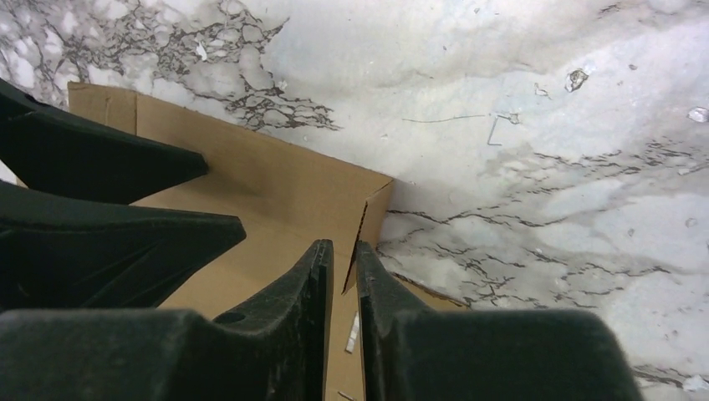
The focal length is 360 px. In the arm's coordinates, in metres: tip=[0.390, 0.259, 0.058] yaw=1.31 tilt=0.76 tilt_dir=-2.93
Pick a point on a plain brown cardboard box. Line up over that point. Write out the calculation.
Plain brown cardboard box: pixel (301, 196)
Where the gripper would land: (370, 229)
Offset right in the picture ≈ -0.043 m
Offset up in the picture ≈ 0.011 m
Picture right, in the arm's axes = (cos(yaw), sin(yaw)) = (cos(1.31), sin(1.31)) = (0.258, 0.966)
Picture up, in the arm's axes = (-sin(yaw), cos(yaw)) = (-0.966, 0.258)
Move = offset right × picture right + offset up × picture up = -0.043 × (0.258, 0.966) + 0.011 × (-0.966, 0.258) = (-0.022, -0.039) m
New position = tip + move = (0.390, 0.259) + (-0.022, -0.039) = (0.368, 0.220) m
Length of the move = √((-0.022)² + (-0.039)²) = 0.045 m
Lined up before the move (within 0.02 m)? 0.045 ≥ 0.02, so no
